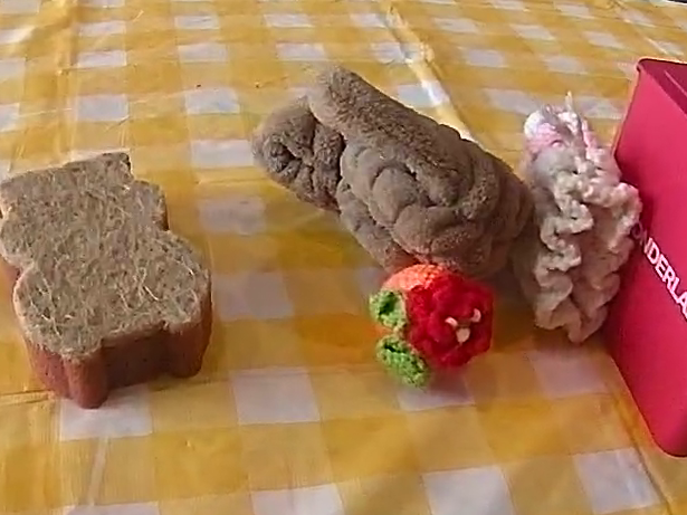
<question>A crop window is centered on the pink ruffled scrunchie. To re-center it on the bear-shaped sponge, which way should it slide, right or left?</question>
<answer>Left.</answer>
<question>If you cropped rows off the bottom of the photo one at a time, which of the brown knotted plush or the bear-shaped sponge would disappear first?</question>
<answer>The bear-shaped sponge.</answer>
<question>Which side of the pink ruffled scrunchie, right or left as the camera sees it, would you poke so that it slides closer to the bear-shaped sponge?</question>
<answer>Right.</answer>
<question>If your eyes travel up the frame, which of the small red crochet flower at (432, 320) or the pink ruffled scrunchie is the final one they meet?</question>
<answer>The pink ruffled scrunchie.</answer>
